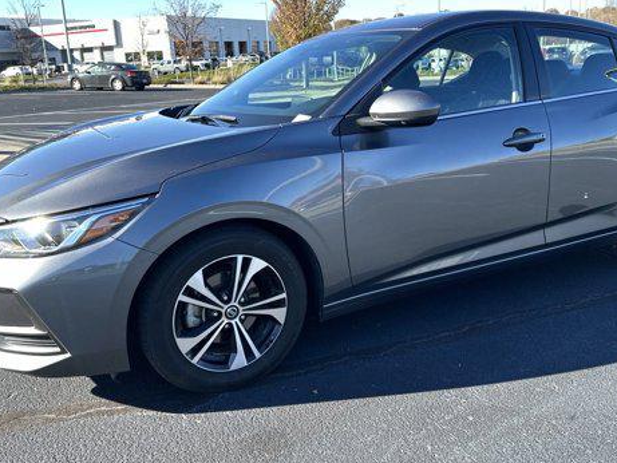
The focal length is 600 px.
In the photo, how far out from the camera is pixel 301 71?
11.5 ft

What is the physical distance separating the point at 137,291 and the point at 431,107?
1.51m

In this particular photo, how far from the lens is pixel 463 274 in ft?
10.5

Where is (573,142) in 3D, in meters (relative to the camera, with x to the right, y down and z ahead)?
(1.48, -0.50, 3.34)

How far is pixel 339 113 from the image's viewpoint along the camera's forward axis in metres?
2.78

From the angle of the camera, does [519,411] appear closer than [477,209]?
Yes

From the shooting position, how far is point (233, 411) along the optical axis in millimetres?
2654

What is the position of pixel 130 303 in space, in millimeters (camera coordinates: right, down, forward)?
(-707, 284, 2399)

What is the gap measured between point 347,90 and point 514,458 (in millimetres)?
1737

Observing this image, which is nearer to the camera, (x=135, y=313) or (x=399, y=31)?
(x=135, y=313)

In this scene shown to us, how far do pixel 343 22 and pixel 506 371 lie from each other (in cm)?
4461

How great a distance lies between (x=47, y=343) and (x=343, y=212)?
134cm

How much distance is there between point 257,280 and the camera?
8.90ft

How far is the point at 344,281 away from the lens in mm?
2848

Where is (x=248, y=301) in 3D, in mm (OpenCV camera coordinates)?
(-269, 313, 2699)

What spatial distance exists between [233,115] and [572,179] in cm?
193

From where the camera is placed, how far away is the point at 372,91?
2.85 metres

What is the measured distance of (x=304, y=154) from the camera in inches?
104

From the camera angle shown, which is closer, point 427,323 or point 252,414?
point 252,414

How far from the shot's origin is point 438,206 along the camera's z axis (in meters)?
2.97

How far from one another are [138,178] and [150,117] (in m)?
1.25
